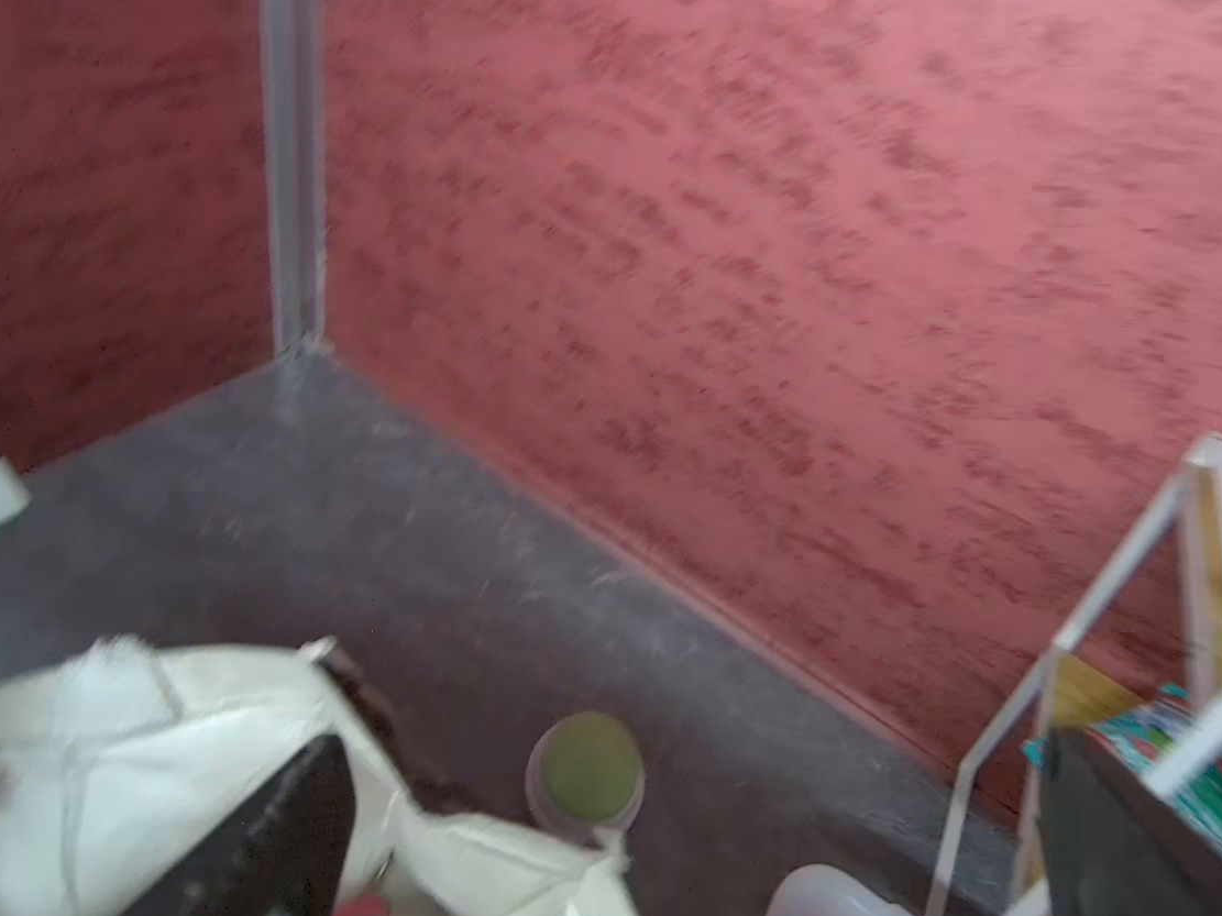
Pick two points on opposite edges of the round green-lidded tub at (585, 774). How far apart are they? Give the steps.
Actual size: about 8.5 cm
Opposite edges: (530, 756), (644, 796)
Size in the image = sqrt((644 - 530)^2 + (796 - 756)^2) = 121 px
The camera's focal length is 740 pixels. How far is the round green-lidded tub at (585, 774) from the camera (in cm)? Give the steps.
Depth = focal length * actual size / size in the image = 740 * 8.5 / 121 = 52.0 cm
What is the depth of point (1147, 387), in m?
0.466
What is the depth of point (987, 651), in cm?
60.0
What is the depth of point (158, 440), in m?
0.689
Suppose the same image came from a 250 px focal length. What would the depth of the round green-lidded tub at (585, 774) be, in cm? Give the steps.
Depth = focal length * actual size / size in the image = 250 * 8.5 / 121 = 17.6 cm
